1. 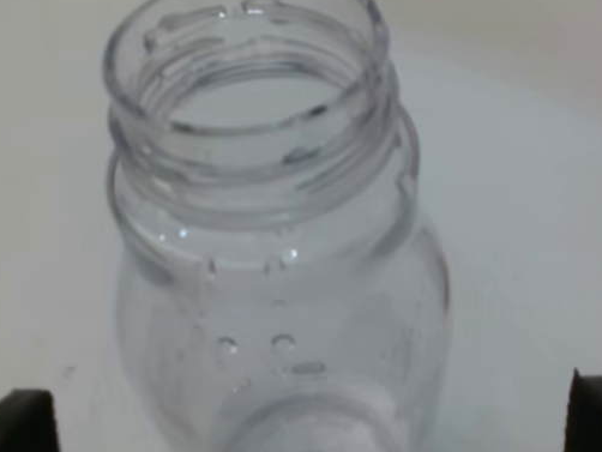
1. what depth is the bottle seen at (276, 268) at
28.3 centimetres.
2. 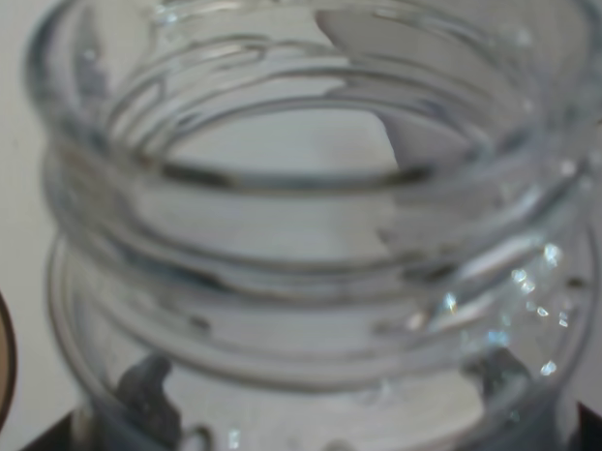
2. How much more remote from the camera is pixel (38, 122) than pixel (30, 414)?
4.0 centimetres.
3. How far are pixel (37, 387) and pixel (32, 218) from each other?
7.0 centimetres.
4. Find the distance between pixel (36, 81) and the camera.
26.9 centimetres.
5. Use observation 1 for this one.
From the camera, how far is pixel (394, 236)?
29.1 centimetres.
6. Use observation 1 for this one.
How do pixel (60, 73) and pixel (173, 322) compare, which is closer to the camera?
Pixel (173, 322).
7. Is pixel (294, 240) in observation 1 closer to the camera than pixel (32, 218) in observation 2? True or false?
False.
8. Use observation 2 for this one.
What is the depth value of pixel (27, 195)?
25.5 centimetres.
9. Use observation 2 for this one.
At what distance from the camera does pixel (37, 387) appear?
23.4 centimetres.
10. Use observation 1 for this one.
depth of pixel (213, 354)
26.0 centimetres.
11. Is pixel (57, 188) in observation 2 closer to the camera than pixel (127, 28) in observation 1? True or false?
True.
